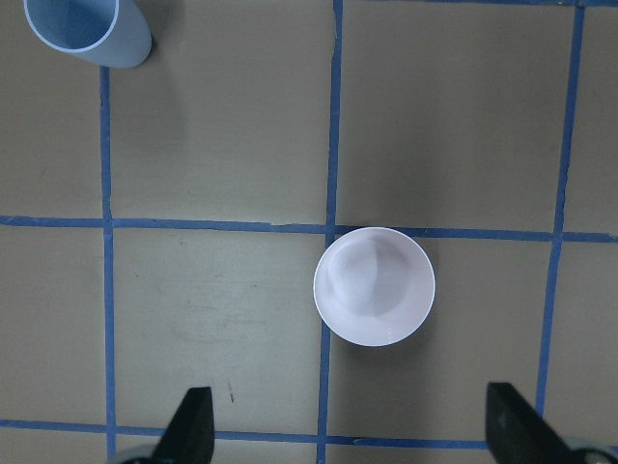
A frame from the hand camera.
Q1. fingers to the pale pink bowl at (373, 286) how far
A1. About 0.324 m.

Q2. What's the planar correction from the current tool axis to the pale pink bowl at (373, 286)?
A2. Right: 0.051 m, then down: 0.035 m.

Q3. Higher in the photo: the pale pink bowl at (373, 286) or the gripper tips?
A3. The pale pink bowl at (373, 286).

